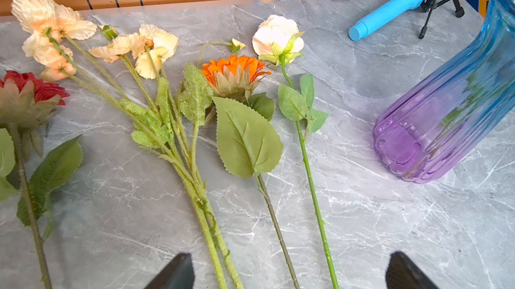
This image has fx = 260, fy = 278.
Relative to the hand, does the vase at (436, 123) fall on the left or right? Right
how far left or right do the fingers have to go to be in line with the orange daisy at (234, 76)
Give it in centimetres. Left: 6.7 cm
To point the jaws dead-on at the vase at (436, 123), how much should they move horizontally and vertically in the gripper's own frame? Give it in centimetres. Right: 15.6 cm, down: 4.4 cm
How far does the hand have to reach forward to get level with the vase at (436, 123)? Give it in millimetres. 188 mm
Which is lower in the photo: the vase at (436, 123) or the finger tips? The finger tips
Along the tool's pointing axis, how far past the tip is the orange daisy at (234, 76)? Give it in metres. 0.226 m
